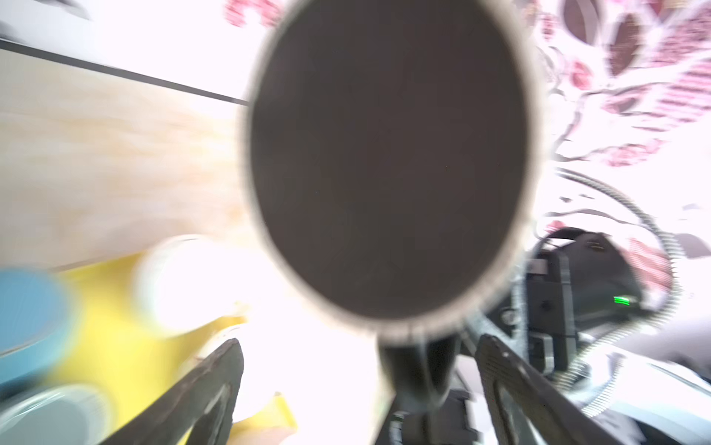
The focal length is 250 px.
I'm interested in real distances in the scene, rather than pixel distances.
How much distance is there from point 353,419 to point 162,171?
1.576 ft

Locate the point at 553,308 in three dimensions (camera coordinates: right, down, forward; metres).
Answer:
(0.116, 0.054, 0.149)

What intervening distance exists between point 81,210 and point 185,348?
0.193 m

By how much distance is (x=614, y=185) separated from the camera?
1.664 ft

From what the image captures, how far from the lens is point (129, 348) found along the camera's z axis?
25.9 centimetres

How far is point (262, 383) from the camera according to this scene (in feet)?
0.856

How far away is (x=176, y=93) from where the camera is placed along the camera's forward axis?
481 mm

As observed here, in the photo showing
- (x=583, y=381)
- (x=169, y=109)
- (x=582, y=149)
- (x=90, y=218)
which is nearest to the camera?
(x=583, y=381)

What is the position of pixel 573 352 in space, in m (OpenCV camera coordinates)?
(0.119, 0.074, 0.139)

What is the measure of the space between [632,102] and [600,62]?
9.5 centimetres

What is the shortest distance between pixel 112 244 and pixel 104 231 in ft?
0.056

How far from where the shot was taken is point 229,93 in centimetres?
62.4

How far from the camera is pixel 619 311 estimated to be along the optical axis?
0.615ft

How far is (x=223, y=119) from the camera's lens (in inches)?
21.27

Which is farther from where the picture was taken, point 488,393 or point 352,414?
point 352,414

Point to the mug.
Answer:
(388,161)

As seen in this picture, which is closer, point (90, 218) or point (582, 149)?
point (90, 218)

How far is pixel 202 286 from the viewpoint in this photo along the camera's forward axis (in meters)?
0.259
